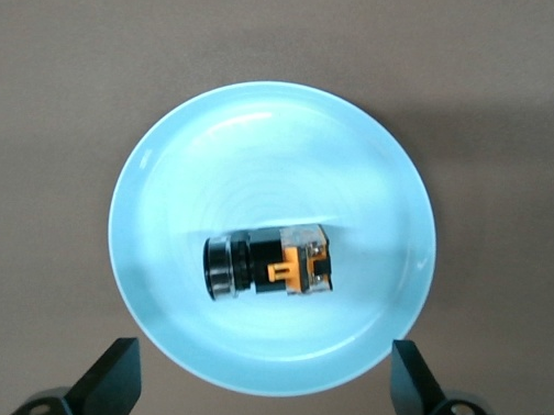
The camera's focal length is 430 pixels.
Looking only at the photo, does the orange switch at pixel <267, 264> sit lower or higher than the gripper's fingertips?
Higher

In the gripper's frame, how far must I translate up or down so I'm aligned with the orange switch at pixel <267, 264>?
Up by 25 millimetres

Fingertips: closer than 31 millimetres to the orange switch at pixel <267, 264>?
Nope

